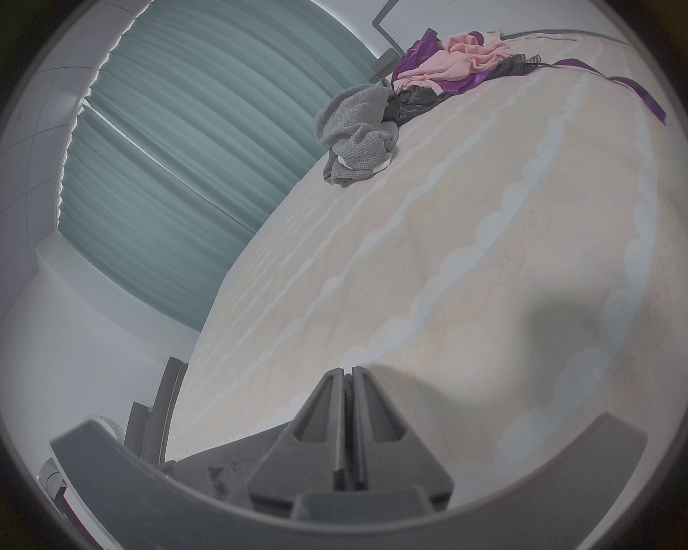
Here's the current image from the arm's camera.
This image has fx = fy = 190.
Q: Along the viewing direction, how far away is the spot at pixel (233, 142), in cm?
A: 104.8 centimeters
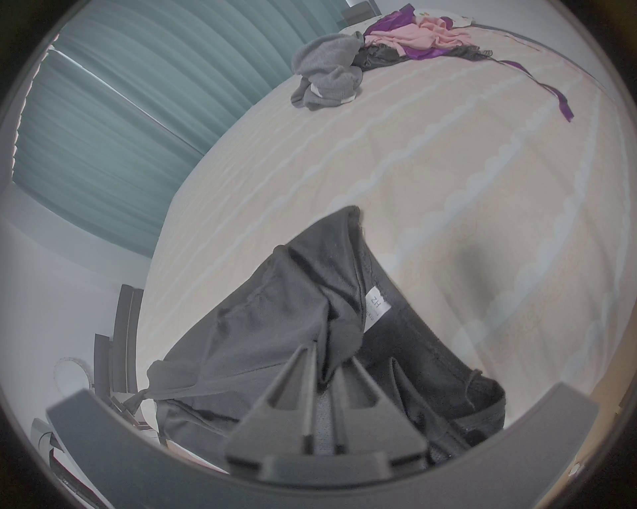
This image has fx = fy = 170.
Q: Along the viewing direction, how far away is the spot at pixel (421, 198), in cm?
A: 12.6 centimeters
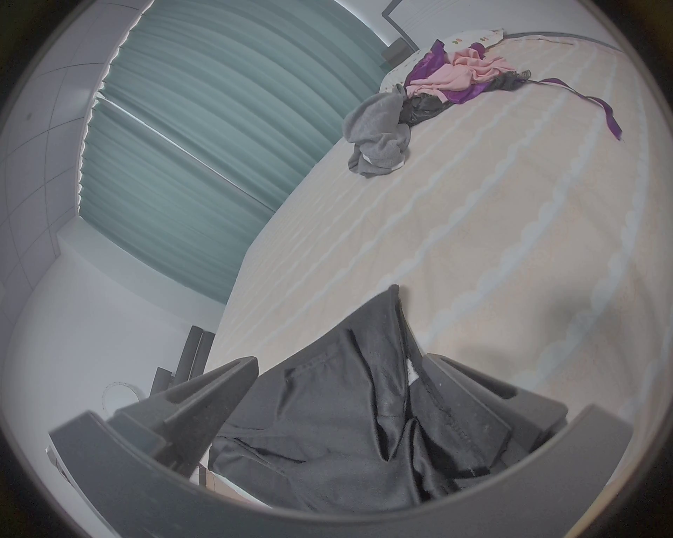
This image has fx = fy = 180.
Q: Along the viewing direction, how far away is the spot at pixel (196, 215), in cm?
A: 151.9 centimeters
